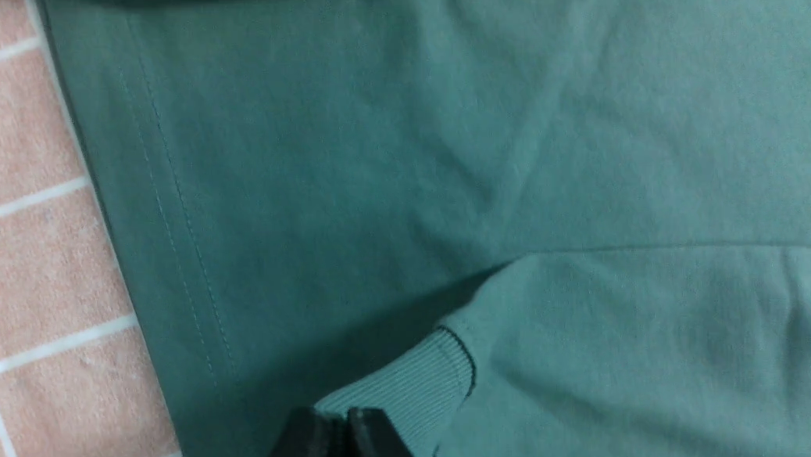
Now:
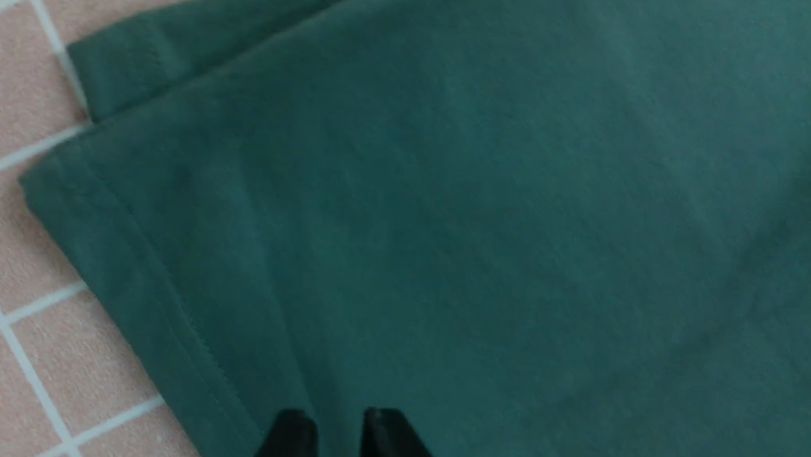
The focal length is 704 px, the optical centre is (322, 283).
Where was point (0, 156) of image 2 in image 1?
out of view
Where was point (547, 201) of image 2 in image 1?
out of view
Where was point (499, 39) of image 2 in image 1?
out of view
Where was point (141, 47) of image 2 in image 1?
out of view
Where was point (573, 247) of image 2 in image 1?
out of view
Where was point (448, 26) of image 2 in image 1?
out of view
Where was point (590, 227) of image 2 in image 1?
out of view
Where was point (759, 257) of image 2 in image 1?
out of view
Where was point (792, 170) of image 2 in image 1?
out of view
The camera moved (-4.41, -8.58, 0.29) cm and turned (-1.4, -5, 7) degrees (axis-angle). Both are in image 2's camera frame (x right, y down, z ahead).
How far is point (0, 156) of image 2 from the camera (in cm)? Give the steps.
Match in image 1: out of view, so can't triangulate
Depth by eye ≈ 19.2 cm
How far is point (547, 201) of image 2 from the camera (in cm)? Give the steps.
Match in image 1: out of view, so can't triangulate
Depth by eye ≈ 17.3 cm
